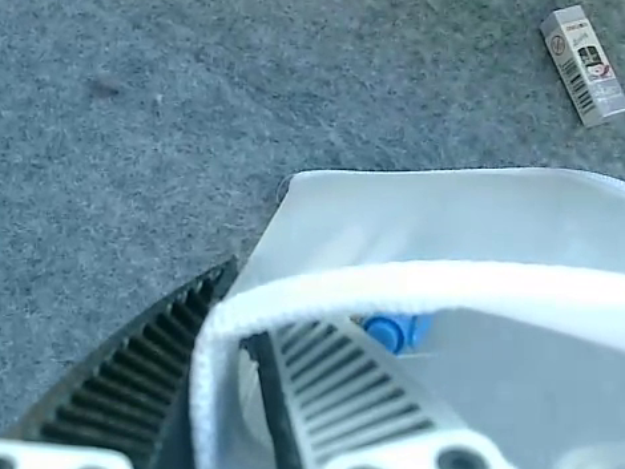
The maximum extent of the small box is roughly 5.9cm.
